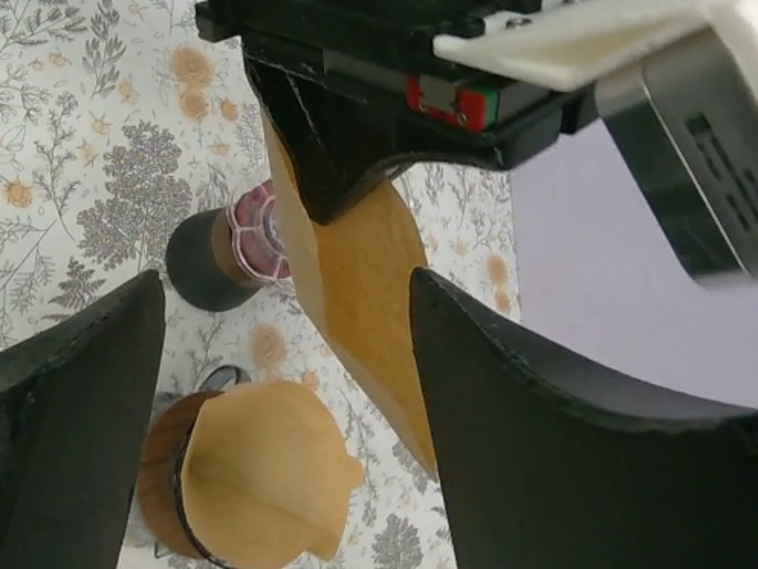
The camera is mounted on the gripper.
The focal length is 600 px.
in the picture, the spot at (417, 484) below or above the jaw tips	below
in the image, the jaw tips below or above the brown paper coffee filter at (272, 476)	above
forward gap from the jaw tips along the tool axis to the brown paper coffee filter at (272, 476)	0.029 metres
